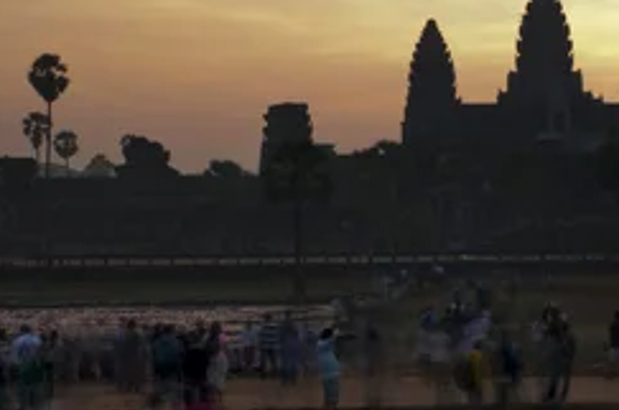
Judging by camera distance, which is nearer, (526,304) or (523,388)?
(523,388)

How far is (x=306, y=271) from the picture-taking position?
70444 mm

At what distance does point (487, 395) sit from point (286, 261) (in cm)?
5564

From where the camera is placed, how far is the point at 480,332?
22506 mm

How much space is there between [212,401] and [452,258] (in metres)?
62.9

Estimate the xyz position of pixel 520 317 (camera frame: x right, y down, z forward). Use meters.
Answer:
(7.41, 3.93, 42.76)

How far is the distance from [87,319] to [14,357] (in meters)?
35.4

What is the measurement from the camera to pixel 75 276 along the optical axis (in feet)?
234

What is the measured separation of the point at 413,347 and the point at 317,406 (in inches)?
374

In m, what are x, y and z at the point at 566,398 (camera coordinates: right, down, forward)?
(4.09, 3.08, 19.27)

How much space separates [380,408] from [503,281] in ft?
152

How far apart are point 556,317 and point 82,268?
54.0 meters

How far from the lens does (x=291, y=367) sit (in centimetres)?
2255

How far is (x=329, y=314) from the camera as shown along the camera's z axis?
50795mm

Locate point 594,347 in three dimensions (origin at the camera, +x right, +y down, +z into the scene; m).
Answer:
(7.29, 3.64, 30.97)

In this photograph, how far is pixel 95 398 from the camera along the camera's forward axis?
21253mm

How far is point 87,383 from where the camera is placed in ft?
76.6

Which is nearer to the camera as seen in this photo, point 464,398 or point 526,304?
point 464,398

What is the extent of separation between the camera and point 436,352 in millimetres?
24736

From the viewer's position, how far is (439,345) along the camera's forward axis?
2516 centimetres
